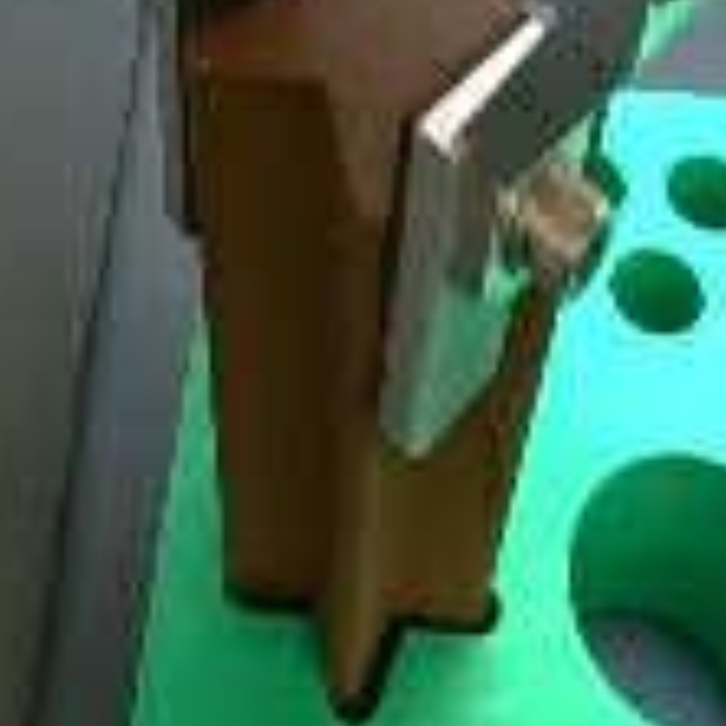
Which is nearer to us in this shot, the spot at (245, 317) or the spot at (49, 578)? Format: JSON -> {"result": "spot at (245, 317)"}
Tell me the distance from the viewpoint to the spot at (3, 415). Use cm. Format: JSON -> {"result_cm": 26.7}
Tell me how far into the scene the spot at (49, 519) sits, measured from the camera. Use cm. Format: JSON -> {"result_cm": 27.0}
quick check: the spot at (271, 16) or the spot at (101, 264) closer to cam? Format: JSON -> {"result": "spot at (271, 16)"}
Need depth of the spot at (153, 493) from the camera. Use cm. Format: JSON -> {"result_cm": 28.1}
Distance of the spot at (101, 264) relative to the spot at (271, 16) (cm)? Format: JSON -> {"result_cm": 19.9}
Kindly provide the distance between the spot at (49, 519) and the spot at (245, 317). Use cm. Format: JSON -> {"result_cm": 13.5}
